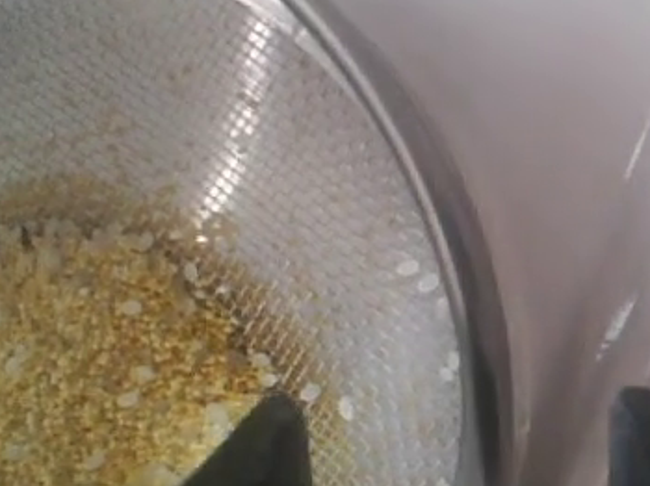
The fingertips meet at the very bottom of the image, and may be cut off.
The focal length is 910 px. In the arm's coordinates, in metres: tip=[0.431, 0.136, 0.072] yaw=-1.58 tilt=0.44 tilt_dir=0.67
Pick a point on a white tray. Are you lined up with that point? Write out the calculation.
White tray: pixel (565, 8)
Going straight down, the gripper lands at: (533, 389)
Offset right in the image ≈ 0.004 m
Offset up in the image ≈ 0.075 m
Image right, in the arm's axes = (cos(yaw), sin(yaw)) = (cos(-1.58), sin(-1.58)) = (-0.009, -1.000)
Image up, in the arm's axes = (-sin(yaw), cos(yaw)) = (1.000, -0.009)
Move = offset right · image right + offset up · image up = 0.004 · (-0.009, -1.000) + 0.075 · (1.000, -0.009) = (0.075, -0.005) m
New position = tip + move = (0.431, 0.136) + (0.075, -0.005) = (0.506, 0.131) m
Distance to move = √(0.075² + (-0.005)²) = 0.075 m
Lined up (within 0.02 m)? 0.075 ≥ 0.02, so no
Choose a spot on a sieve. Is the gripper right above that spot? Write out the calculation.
Sieve: pixel (78, 45)
Going straight down, the gripper lands at: (533, 389)
Offset right in the image ≈ -0.097 m
Offset up in the image ≈ 0.068 m
Image right, in the arm's axes = (cos(yaw), sin(yaw)) = (cos(-1.58), sin(-1.58)) = (-0.009, -1.000)
Image up, in the arm's axes = (-sin(yaw), cos(yaw)) = (1.000, -0.009)
Move = offset right · image right + offset up · image up = -0.097 · (-0.009, -1.000) + 0.068 · (1.000, -0.009) = (0.069, 0.096) m
New position = tip + move = (0.431, 0.136) + (0.069, 0.096) = (0.500, 0.232) m
Distance to move = √(0.069² + 0.096²) = 0.118 m
Lined up (within 0.02 m)? 0.118 ≥ 0.02, so no
